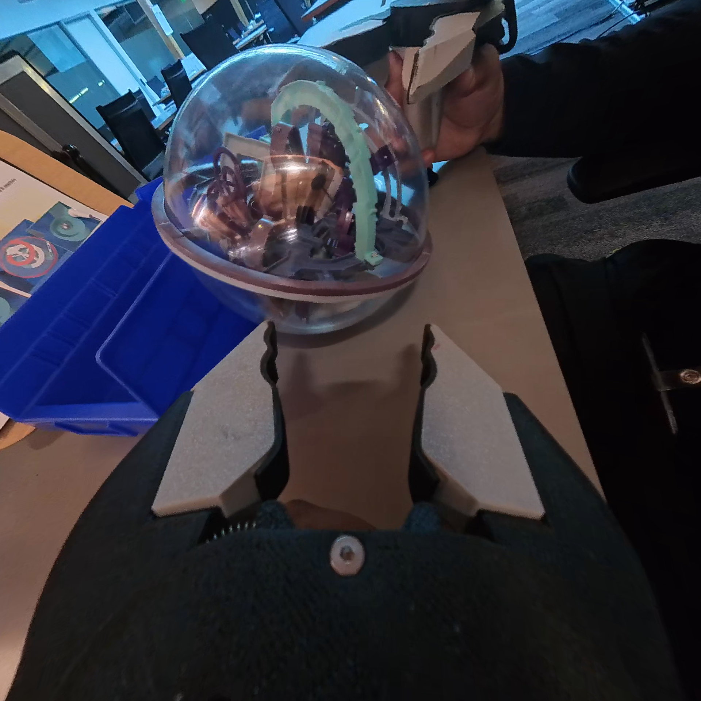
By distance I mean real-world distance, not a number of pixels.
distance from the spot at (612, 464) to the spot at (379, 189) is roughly 11.4 in
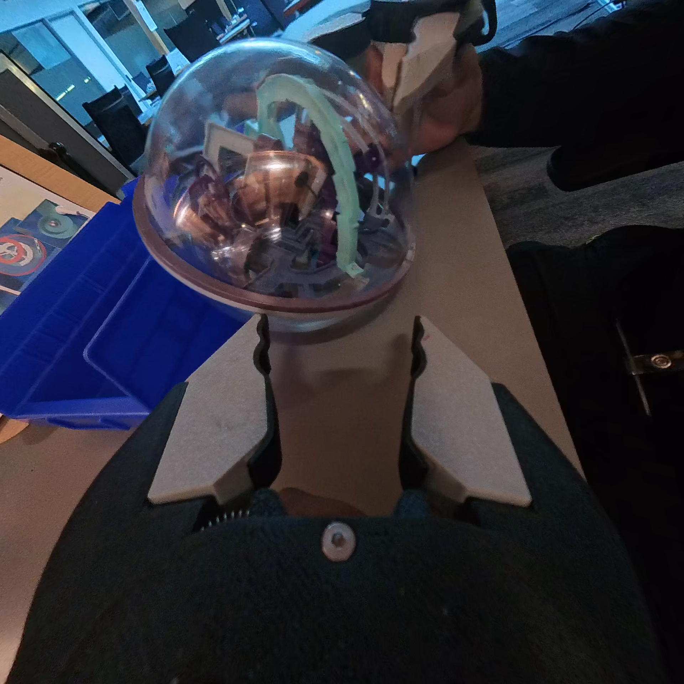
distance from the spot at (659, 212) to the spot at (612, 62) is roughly 44.2 in
